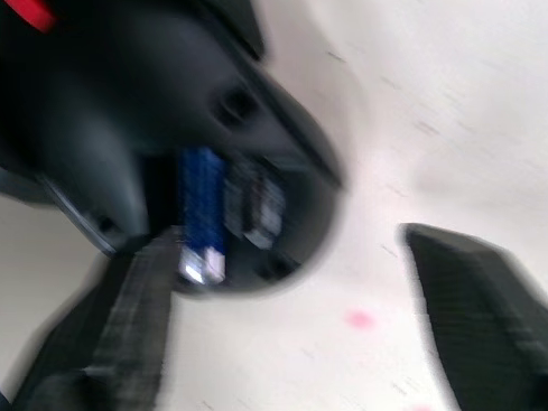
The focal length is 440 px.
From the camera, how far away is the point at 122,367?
60mm

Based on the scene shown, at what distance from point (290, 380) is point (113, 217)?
78 mm

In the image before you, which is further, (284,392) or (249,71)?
(284,392)

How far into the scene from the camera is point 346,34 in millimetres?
111

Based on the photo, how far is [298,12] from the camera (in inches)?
4.36

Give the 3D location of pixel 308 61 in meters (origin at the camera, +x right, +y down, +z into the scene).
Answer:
(0.009, -0.037, 0.114)

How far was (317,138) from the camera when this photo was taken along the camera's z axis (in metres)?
0.103

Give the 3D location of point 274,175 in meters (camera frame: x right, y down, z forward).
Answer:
(0.000, -0.007, 0.098)

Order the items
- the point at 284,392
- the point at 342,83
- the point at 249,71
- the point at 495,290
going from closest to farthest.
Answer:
the point at 495,290 < the point at 249,71 < the point at 342,83 < the point at 284,392

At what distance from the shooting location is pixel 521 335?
0.066 m

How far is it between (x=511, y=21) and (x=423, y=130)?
32 millimetres

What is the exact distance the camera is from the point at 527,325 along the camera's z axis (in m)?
0.067

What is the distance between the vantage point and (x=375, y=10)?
109 millimetres

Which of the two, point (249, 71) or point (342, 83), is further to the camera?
point (342, 83)

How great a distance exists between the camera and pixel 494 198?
0.385ft

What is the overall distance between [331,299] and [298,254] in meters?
0.027

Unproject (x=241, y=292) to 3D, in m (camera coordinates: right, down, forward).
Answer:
(-0.009, 0.023, 0.114)

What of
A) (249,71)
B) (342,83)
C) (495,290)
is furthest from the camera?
(342,83)

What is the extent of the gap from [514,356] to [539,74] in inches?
2.96

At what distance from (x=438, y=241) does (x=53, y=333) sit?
2.93 inches

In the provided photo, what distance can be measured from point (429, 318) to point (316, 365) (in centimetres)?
5.2

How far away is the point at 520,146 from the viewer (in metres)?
0.114
